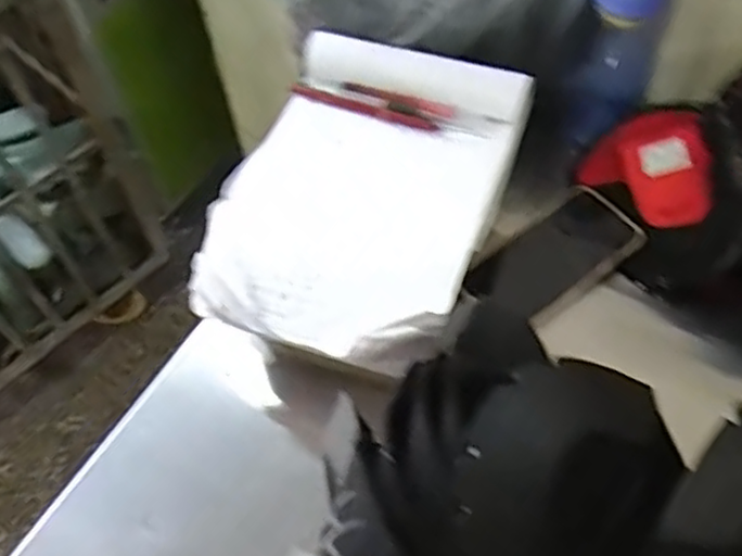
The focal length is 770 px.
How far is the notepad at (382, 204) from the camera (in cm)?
60.8
